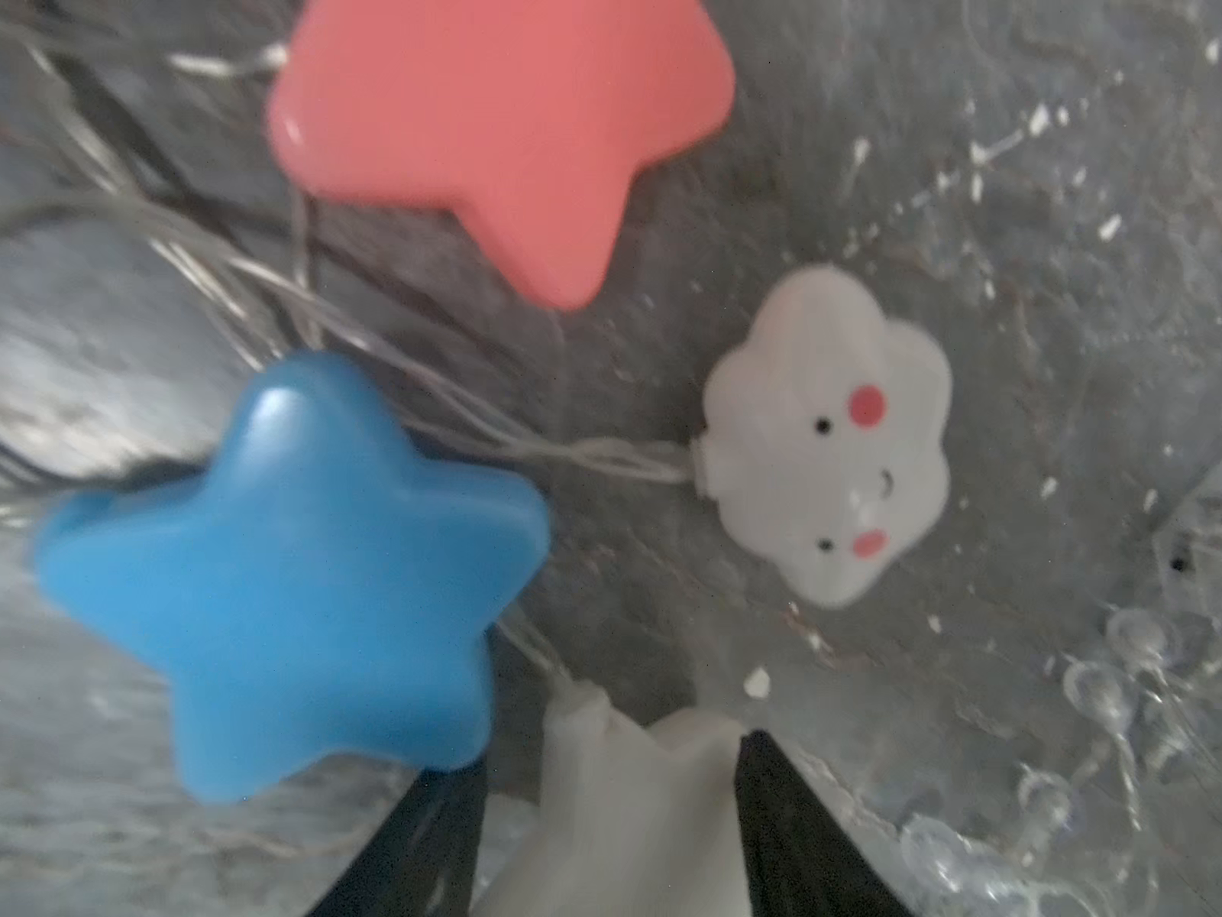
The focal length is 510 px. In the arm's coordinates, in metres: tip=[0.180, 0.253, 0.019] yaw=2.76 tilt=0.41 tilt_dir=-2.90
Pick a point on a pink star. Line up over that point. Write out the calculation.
Pink star: at (500, 112)
Going straight down, the gripper lands at: (604, 709)
Gap right in the image ≈ -0.018 m
Gap up in the image ≈ 0.093 m
Image right, in the arm's axes = (cos(yaw), sin(yaw)) = (cos(2.76), sin(2.76)) = (-0.928, 0.372)
Image up, in the arm's axes = (-sin(yaw), cos(yaw)) = (-0.372, -0.928)
Move = gap right × image right + gap up × image up = -0.018 × (-0.928, 0.372) + 0.093 × (-0.372, -0.928) = (-0.018, -0.093) m
New position = tip + move = (0.180, 0.253) + (-0.018, -0.093) = (0.162, 0.160) m
Distance to move = √((-0.018)² + (-0.093)²) = 0.095 m
Lined up to begin with (within 0.02 m)? 0.095 ≥ 0.02, so no
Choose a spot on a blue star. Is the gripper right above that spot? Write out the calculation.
Blue star: at (306, 581)
Going straight down, the gripper lands at: (604, 709)
Gap right in the image ≈ -0.044 m
Gap up in the image ≈ 0.043 m
Image right, in the arm's axes = (cos(yaw), sin(yaw)) = (cos(2.76), sin(2.76)) = (-0.928, 0.372)
Image up, in the arm's axes = (-sin(yaw), cos(yaw)) = (-0.372, -0.928)
Move = gap right × image right + gap up × image up = -0.044 × (-0.928, 0.372) + 0.043 × (-0.372, -0.928) = (0.025, -0.056) m
New position = tip + move = (0.180, 0.253) + (0.025, -0.056) = (0.205, 0.197) m
Distance to move = √(0.025² + (-0.056)²) = 0.061 m
Lined up (within 0.02 m)? 0.061 ≥ 0.02, so no
